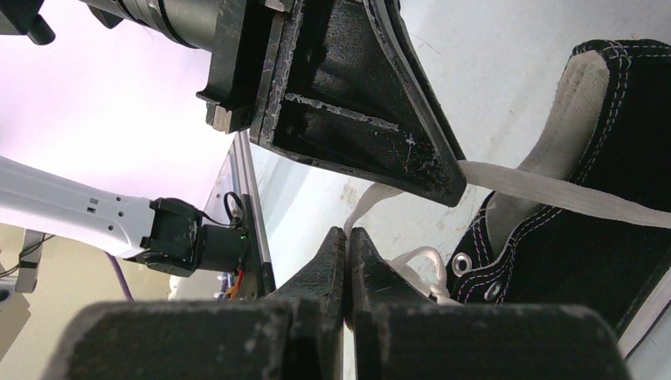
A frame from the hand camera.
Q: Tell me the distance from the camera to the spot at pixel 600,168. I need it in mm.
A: 124
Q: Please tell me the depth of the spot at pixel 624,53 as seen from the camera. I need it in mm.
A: 106
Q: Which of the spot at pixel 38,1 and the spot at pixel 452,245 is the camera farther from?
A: spot at pixel 452,245
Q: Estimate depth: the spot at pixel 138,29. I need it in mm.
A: 609
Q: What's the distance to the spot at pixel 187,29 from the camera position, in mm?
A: 152
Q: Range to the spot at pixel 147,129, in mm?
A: 724
